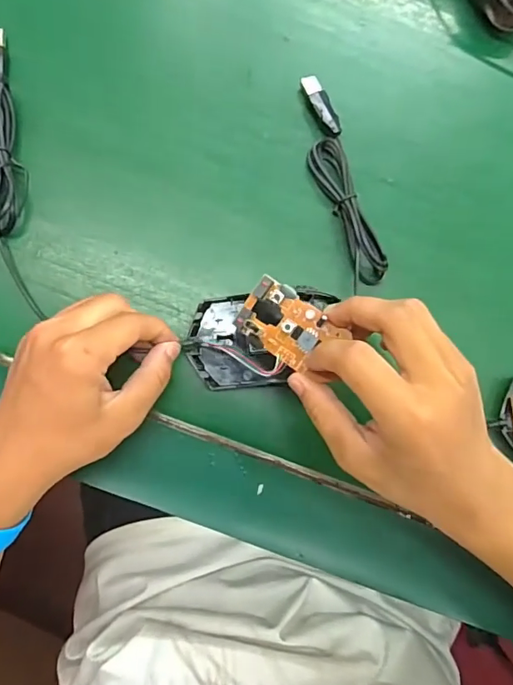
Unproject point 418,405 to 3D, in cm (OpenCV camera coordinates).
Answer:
(7.4, 2.9, 23.2)

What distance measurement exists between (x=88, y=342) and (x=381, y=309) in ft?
0.494

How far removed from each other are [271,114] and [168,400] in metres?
0.214

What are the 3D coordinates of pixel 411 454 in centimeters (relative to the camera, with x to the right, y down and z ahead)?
(7.5, 5.4, 24.3)

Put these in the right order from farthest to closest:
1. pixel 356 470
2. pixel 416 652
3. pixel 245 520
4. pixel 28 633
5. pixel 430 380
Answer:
1. pixel 28 633
2. pixel 416 652
3. pixel 245 520
4. pixel 356 470
5. pixel 430 380

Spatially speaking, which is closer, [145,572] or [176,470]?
[176,470]

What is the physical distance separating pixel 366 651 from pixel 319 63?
46.3 cm

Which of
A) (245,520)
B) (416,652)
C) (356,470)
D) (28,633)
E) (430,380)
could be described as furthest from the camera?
(28,633)

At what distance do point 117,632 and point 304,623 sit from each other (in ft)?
0.527

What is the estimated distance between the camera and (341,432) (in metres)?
0.270

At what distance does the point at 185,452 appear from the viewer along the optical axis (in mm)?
332

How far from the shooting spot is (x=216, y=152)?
1.161ft

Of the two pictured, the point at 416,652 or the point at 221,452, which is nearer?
the point at 221,452

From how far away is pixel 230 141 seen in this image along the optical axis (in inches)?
13.99

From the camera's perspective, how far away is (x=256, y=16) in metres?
0.362

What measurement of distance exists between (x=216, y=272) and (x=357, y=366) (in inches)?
5.79

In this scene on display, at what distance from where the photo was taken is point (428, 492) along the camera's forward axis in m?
0.260

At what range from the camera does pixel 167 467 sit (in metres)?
0.329

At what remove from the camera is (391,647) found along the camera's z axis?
435mm

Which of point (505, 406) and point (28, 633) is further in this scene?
point (28, 633)

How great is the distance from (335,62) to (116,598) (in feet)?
1.571

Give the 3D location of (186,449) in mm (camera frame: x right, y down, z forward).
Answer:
(-46, 70, 332)

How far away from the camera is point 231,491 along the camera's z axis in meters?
0.332
